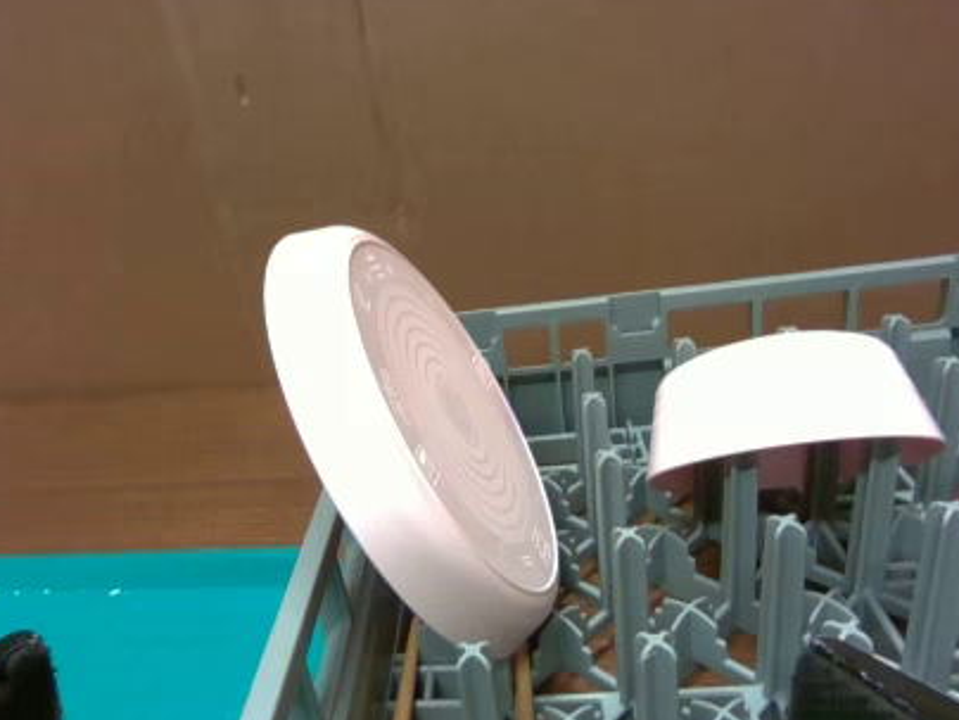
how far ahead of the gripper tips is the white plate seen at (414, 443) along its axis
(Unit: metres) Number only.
0.143
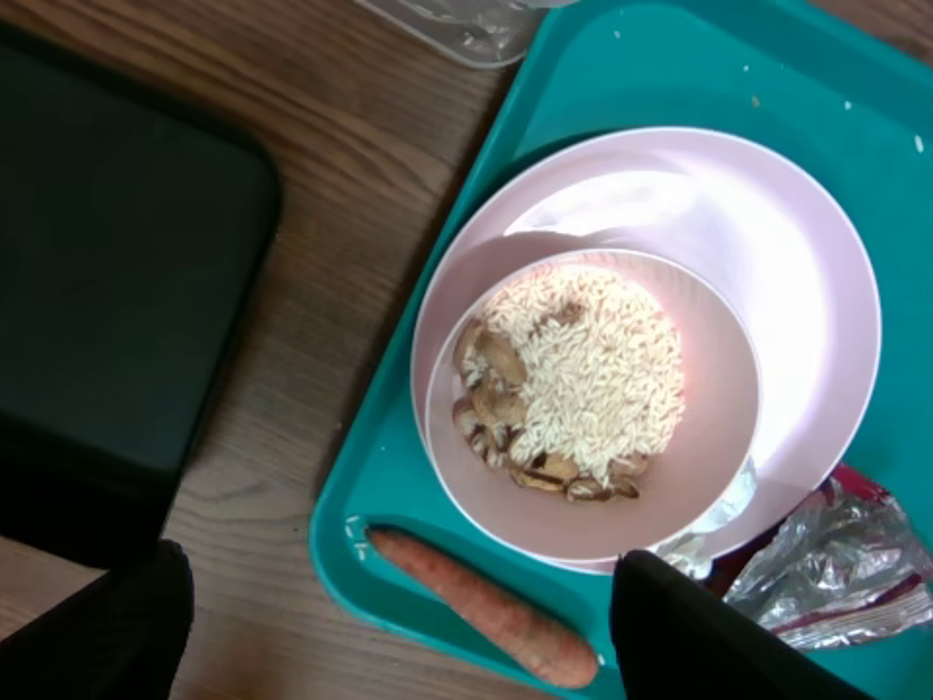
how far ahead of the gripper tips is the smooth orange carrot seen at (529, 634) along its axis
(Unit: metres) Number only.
0.128
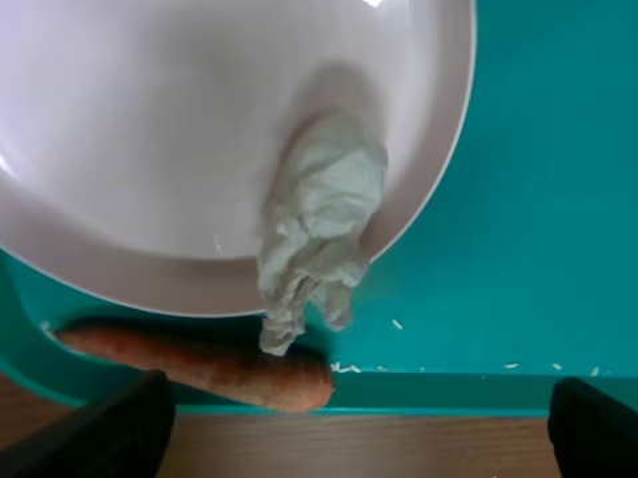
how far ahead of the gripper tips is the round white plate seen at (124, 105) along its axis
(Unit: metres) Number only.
0.086
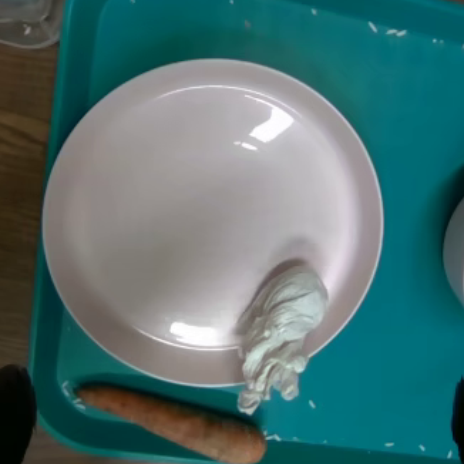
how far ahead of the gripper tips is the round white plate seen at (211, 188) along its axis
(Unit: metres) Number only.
0.177
